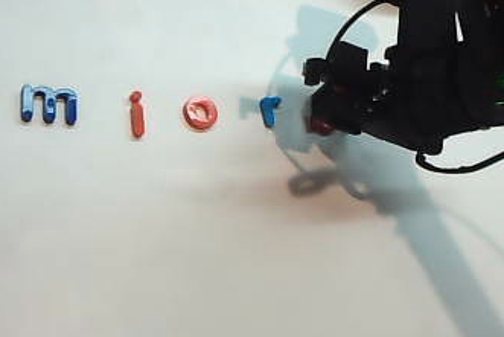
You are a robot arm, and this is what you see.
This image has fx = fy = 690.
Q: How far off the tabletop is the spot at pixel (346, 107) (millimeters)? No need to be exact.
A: 91 millimeters
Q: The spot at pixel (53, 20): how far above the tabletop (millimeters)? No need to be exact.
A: 0 millimeters
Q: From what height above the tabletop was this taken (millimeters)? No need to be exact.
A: 432 millimeters
